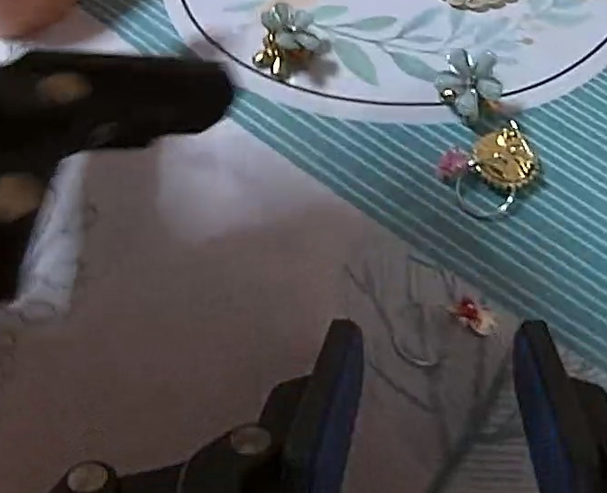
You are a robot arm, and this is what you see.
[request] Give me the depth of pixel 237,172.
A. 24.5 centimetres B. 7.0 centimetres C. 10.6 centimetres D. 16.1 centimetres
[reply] D
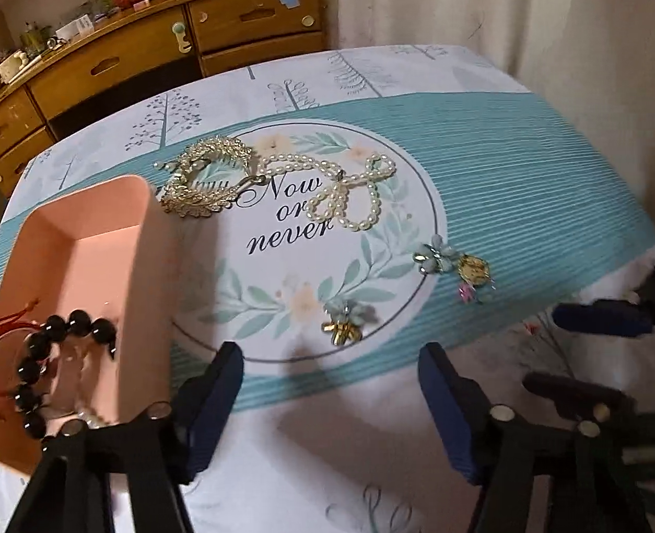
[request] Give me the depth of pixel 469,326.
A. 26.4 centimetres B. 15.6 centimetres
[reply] B
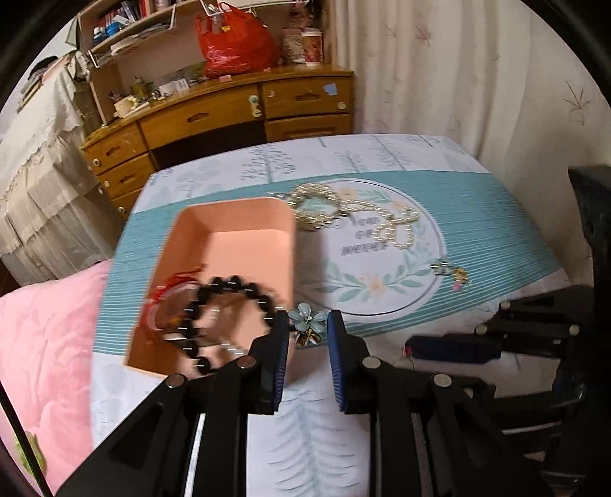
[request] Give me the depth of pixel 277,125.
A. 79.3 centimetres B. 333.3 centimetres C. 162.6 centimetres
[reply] A
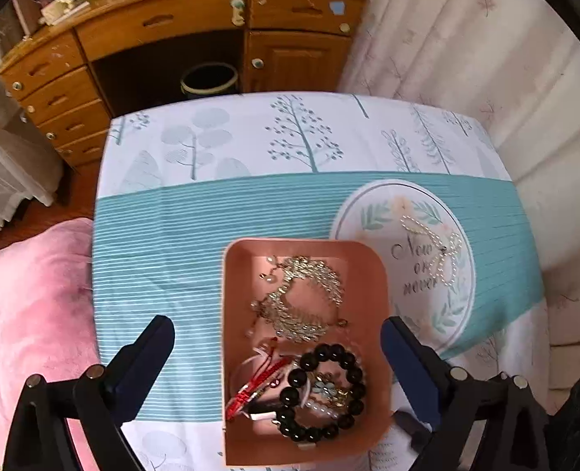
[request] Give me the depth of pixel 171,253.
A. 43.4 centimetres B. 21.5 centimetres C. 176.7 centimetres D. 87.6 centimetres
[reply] B
